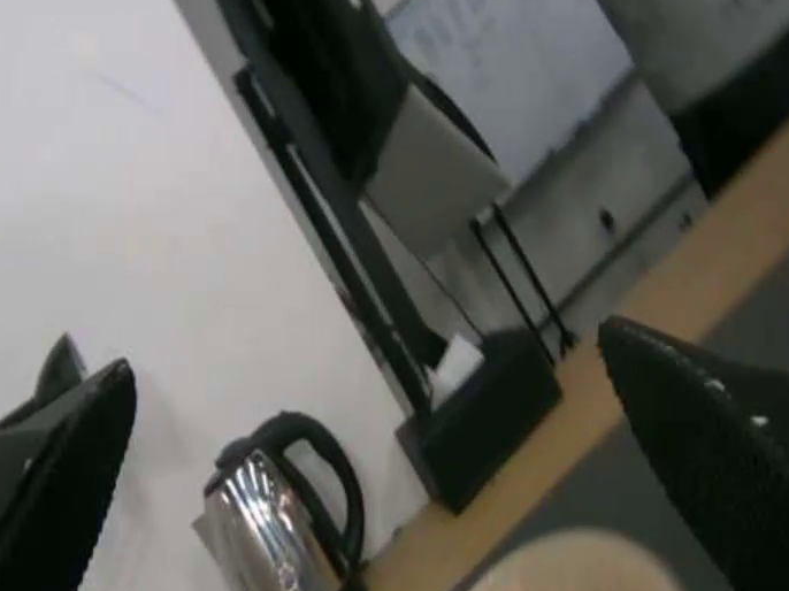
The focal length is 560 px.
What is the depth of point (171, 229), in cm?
84.2
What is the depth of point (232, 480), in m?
0.715
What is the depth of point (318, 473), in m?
0.827
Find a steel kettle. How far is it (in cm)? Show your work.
Position in the image: (289, 566)
Endpoints: (226, 581), (363, 513)
Size in the image = √((363 - 226)² + (581 - 513)²) = 153 px
True size ≈ 19.6 cm
Depth = focal length · true size / size in the image = 560 · 19.6 / 153 = 71.7 cm
